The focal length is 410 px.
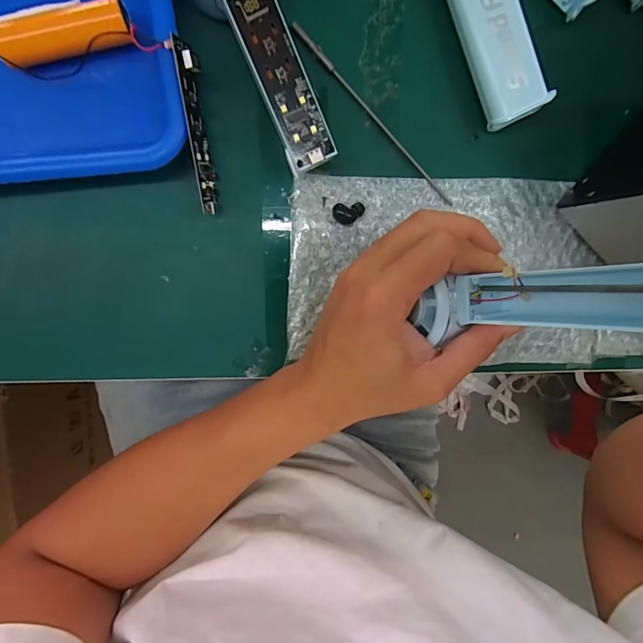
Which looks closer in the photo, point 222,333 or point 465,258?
point 465,258

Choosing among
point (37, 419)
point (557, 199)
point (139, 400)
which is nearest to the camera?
point (557, 199)

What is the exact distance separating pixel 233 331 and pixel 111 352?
3.26 inches

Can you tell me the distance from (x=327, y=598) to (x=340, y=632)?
0.78 inches

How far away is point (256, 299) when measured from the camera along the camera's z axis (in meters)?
0.274

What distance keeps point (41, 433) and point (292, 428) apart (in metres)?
0.665

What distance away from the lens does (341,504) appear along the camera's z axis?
0.974 feet

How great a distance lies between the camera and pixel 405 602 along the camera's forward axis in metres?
0.236

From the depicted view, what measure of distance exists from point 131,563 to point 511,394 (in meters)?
1.038

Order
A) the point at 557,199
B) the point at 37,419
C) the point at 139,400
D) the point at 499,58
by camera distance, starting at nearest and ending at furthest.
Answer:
the point at 499,58 → the point at 557,199 → the point at 139,400 → the point at 37,419

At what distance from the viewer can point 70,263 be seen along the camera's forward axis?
0.874 feet

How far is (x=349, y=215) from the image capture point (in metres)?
0.260

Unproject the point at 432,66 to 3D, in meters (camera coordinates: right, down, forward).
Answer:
(0.070, -0.161, 0.256)

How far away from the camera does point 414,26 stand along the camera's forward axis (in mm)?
253

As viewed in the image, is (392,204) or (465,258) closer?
(465,258)

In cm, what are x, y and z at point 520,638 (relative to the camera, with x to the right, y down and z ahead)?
(10.8, 17.2, 22.0)

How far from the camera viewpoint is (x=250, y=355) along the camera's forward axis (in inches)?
11.03

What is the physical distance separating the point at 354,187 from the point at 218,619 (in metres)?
0.263

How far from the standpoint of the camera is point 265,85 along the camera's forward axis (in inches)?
8.72

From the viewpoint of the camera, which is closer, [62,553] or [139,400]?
[62,553]

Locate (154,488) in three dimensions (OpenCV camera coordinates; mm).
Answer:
(-103, 103, 250)

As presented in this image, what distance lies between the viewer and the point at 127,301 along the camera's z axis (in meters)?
0.270

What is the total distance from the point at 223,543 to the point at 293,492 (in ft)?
0.194
